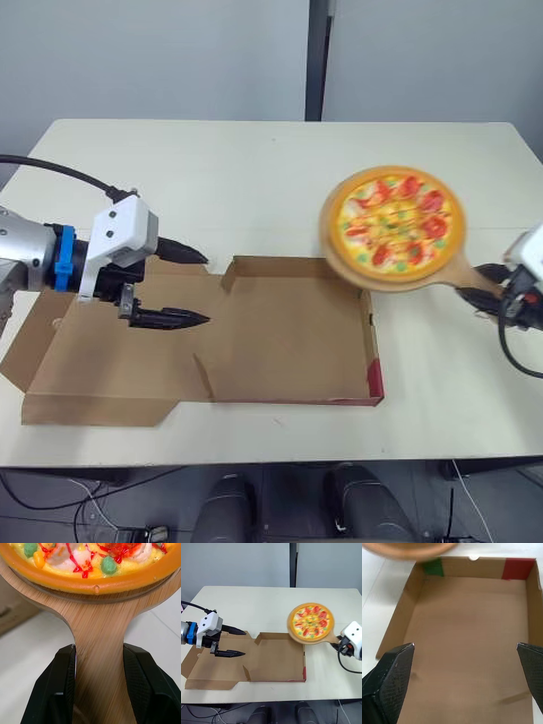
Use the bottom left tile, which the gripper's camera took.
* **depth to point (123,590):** 0.090 m.
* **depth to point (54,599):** 0.105 m.
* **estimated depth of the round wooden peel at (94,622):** 0.101 m.
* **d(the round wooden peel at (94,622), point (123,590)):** 0.028 m.
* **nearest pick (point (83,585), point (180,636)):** Point (83,585).
